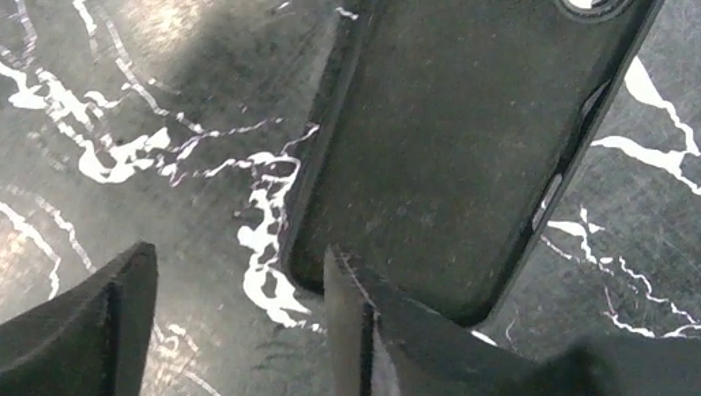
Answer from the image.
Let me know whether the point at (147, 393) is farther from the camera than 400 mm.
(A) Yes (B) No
B
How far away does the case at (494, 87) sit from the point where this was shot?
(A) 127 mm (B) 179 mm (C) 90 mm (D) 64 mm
B
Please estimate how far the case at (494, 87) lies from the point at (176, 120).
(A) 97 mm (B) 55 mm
A
